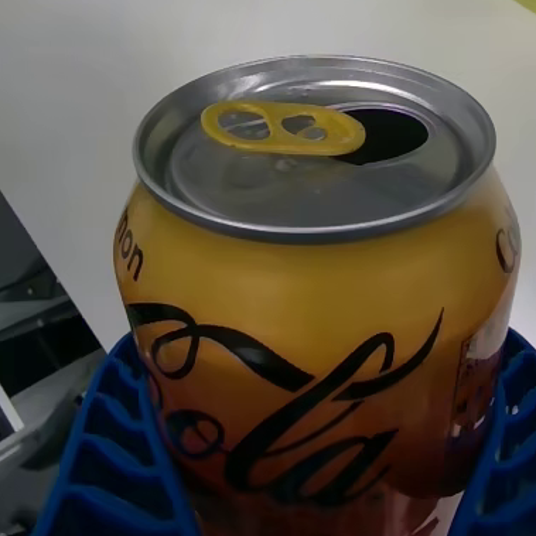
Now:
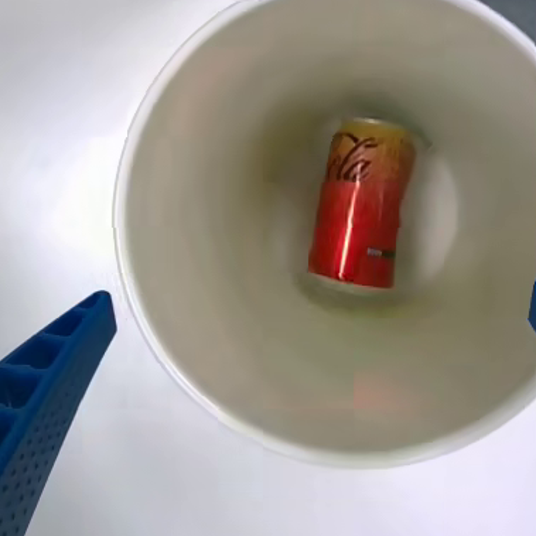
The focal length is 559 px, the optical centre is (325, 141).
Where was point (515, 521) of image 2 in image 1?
out of view
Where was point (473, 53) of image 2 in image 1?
out of view
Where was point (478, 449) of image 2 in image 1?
out of view
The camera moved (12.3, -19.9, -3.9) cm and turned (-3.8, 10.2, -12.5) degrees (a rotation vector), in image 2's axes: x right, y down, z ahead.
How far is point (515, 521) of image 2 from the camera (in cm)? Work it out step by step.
In image 1: out of view, so can't triangulate
Depth ≈ 42.6 cm
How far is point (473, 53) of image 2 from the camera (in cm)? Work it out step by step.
In image 1: out of view, so can't triangulate
Depth ≈ 27.0 cm
